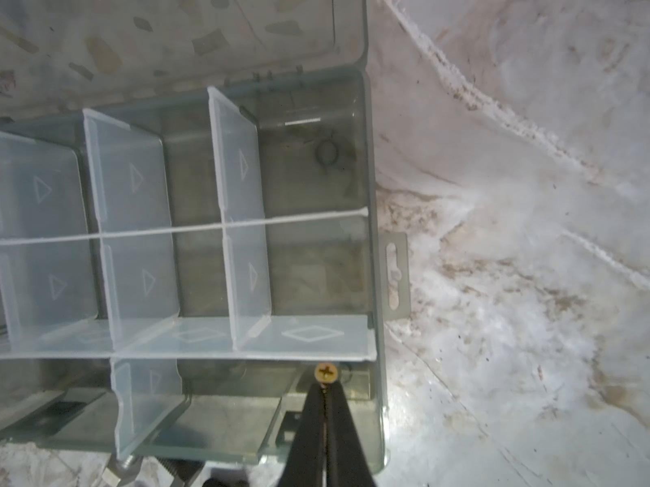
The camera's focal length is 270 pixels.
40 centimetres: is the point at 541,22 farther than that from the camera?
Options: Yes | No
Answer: No
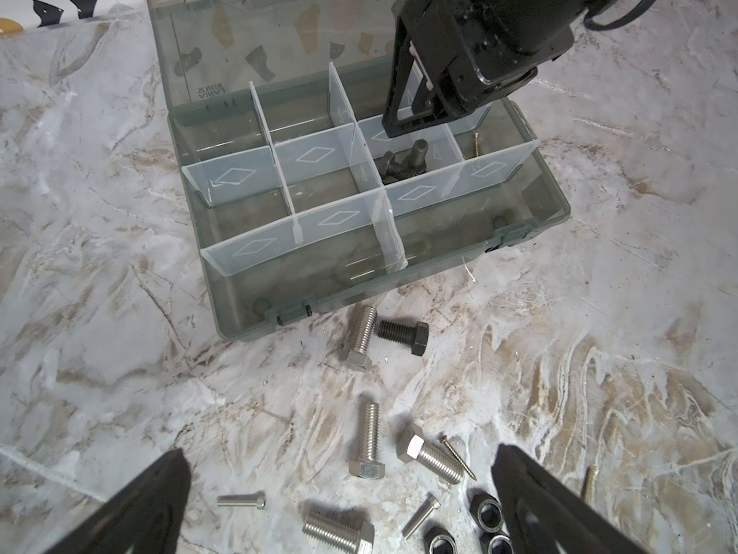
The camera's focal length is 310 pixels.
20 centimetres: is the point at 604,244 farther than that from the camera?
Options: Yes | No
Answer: Yes
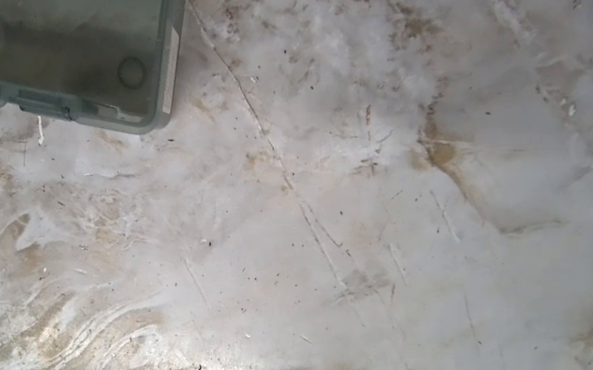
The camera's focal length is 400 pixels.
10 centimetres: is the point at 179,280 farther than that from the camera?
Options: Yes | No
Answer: Yes
